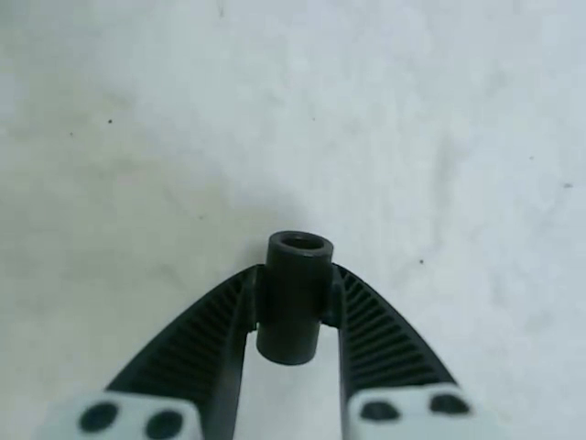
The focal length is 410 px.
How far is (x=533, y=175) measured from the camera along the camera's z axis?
0.13 m

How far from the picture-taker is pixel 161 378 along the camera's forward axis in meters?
0.09

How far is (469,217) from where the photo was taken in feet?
0.45

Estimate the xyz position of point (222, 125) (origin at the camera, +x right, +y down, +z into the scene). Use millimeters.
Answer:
(-24, -29, 128)

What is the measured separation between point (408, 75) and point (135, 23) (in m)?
0.08

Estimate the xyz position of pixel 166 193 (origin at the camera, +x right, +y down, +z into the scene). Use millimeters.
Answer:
(-43, -8, 133)

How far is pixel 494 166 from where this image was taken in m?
0.13

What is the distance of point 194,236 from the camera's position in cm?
13.6

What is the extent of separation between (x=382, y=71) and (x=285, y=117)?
32 mm

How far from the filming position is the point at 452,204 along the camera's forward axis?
0.14 metres

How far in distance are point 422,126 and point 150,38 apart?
8.6cm

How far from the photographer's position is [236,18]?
0.396 ft

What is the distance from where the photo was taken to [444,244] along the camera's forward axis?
0.453 feet

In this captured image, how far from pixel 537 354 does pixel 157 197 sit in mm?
142

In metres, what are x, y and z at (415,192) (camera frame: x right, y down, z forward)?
(0.037, -0.009, 0.134)

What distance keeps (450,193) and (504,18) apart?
0.05 metres

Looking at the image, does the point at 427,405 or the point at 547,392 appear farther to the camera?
the point at 547,392

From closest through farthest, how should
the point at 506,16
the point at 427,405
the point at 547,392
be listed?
the point at 427,405 < the point at 506,16 < the point at 547,392

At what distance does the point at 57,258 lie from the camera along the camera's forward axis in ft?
0.45

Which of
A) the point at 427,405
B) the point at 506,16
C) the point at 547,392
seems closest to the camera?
the point at 427,405

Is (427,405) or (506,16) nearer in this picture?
(427,405)

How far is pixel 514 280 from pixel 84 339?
149mm
